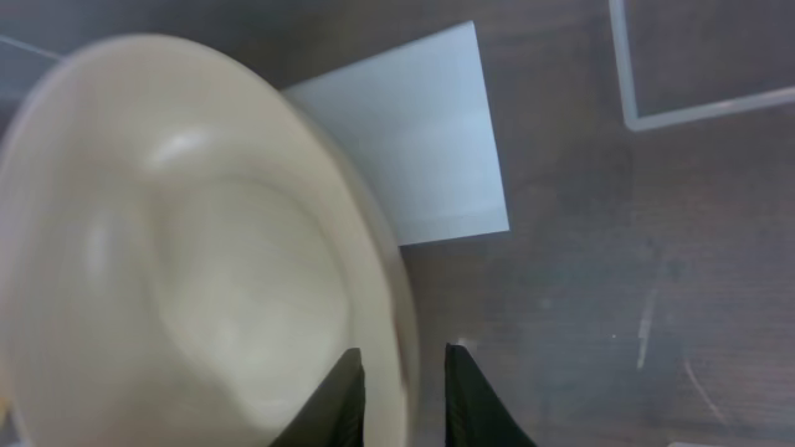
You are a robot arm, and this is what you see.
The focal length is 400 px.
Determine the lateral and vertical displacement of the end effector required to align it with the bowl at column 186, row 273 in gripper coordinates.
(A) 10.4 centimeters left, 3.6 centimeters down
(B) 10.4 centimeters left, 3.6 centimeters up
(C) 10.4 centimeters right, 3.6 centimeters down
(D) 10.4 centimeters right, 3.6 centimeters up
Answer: A
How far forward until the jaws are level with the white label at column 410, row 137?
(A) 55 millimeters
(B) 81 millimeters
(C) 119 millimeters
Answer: B
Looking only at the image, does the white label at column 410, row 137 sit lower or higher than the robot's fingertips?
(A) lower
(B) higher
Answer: B
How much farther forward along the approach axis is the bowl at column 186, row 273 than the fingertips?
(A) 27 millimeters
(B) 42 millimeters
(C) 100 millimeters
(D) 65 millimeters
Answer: C
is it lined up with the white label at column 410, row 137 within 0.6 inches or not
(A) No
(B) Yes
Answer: A
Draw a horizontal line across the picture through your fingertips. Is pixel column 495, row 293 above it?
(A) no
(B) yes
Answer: B
